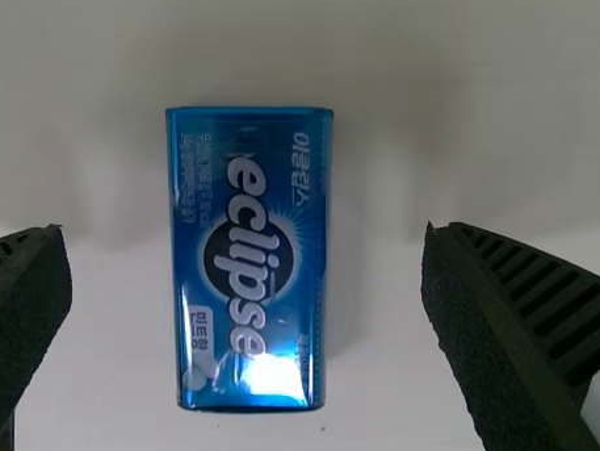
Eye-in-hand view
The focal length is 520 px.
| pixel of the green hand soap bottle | Not in the image. |
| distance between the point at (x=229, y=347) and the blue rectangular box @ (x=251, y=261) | 0.9 inches. |
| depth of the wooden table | Not visible. |
